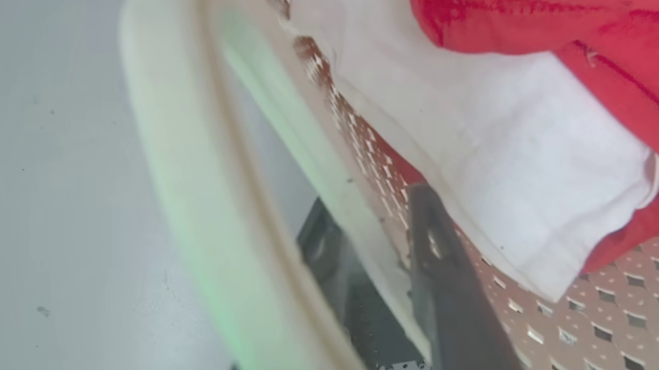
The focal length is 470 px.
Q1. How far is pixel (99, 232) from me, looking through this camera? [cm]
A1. 50.2

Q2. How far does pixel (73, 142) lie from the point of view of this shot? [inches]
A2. 18.9

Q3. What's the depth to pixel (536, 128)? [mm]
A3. 150

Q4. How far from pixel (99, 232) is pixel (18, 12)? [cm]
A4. 22.0

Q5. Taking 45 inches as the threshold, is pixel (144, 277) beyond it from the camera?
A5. No

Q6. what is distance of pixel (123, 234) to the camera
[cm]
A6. 50.2

